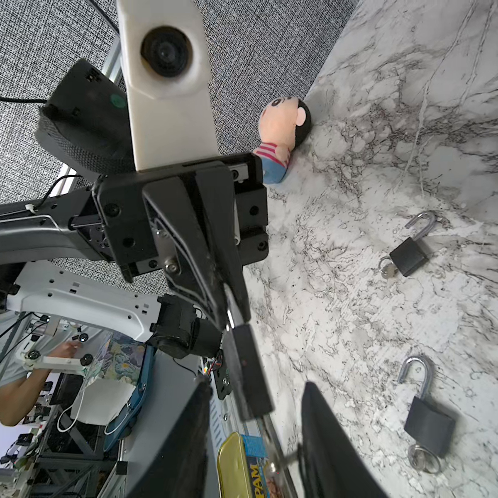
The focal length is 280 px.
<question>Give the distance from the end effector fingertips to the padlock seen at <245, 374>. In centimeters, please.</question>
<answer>0.8</answer>
